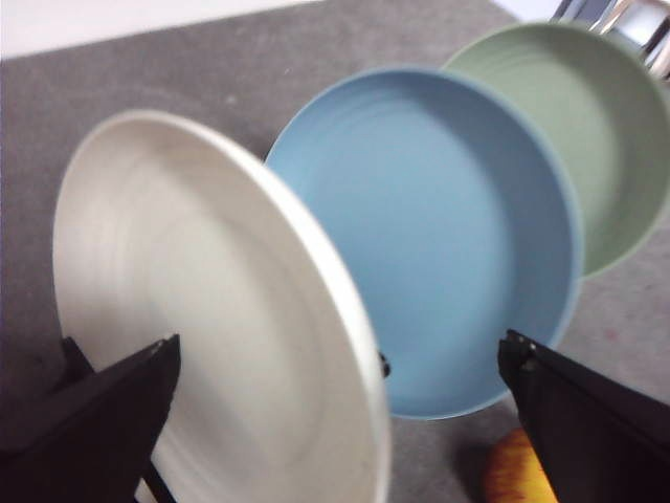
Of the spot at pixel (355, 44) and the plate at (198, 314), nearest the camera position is the plate at (198, 314).
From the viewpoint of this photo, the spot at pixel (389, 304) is 29.5 centimetres away.
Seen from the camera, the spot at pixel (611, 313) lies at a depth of 43.4 centimetres.
